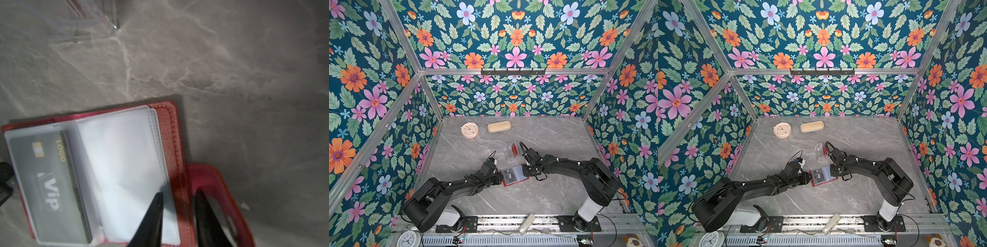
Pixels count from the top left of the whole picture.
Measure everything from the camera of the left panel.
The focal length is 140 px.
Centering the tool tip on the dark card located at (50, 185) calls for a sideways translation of 9.6 centimetres to the left.
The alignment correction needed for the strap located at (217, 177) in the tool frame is 2.6 centimetres to the right and 1.6 centimetres up.
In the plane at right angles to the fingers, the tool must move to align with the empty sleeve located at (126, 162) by 3.6 centimetres to the left and 1.7 centimetres up.
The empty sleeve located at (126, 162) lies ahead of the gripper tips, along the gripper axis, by 1.5 centimetres.
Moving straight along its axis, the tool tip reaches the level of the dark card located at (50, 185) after 1.3 centimetres.
